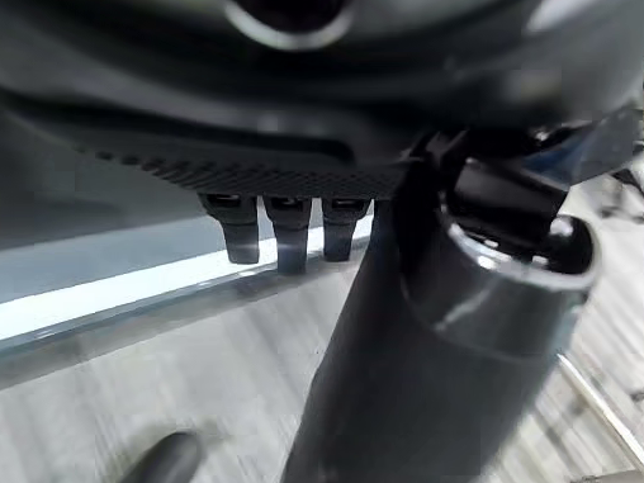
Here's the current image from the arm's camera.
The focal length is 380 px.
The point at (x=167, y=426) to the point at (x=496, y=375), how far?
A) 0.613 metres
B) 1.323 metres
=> A)
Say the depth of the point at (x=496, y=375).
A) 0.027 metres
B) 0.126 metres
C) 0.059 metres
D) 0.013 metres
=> C)
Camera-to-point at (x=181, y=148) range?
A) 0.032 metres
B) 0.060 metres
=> B)
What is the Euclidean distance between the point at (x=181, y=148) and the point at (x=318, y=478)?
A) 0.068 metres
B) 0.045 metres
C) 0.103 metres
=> A)
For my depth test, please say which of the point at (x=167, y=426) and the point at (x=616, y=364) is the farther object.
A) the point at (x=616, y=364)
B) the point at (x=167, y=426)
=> A)
